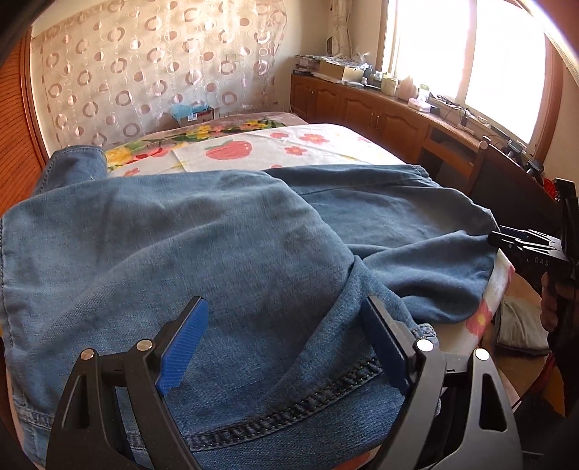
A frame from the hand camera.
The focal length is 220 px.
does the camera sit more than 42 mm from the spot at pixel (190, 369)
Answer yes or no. Yes
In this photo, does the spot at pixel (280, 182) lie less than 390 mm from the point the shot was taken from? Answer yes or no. Yes
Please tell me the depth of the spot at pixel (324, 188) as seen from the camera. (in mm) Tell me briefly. Depth: 240 mm.
